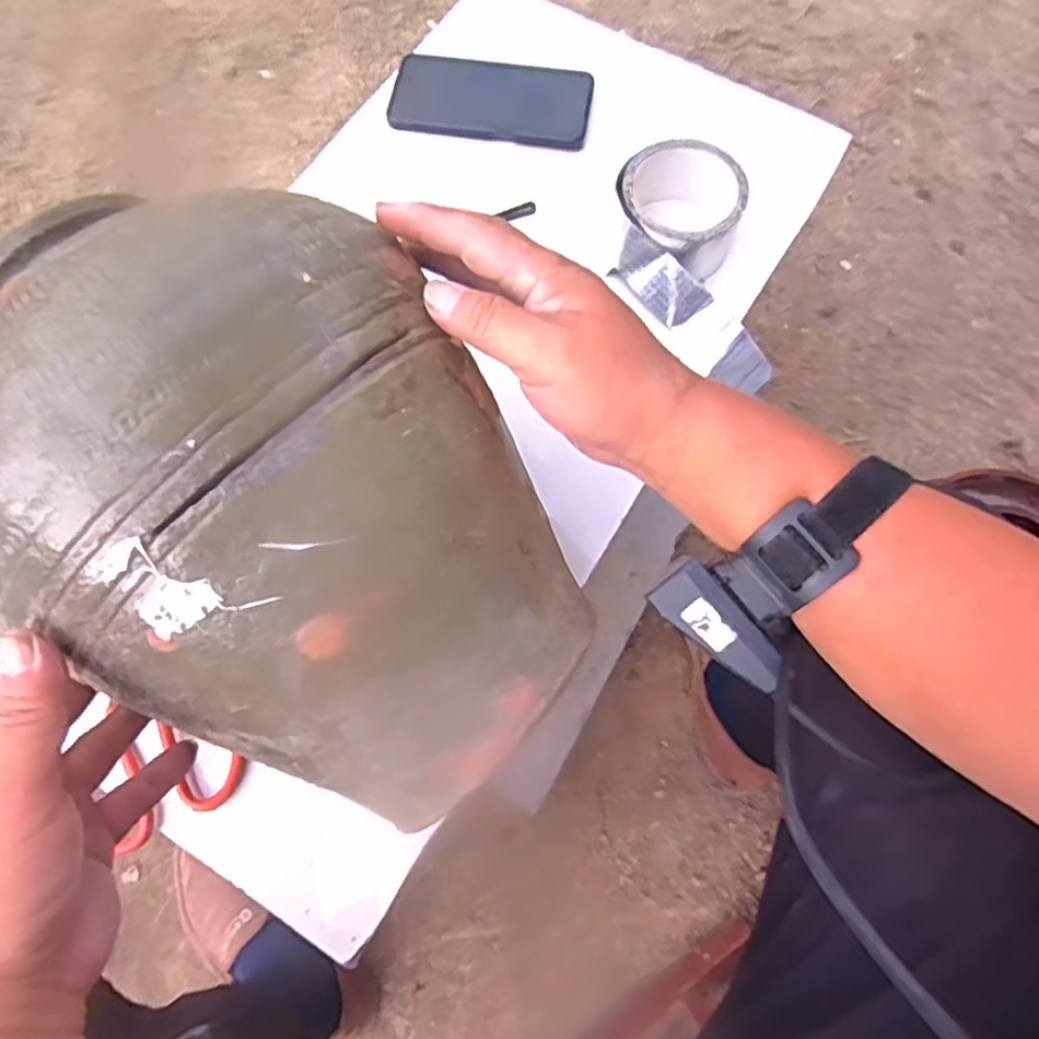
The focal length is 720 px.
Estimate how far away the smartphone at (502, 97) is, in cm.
61.2
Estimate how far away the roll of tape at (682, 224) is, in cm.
54.7
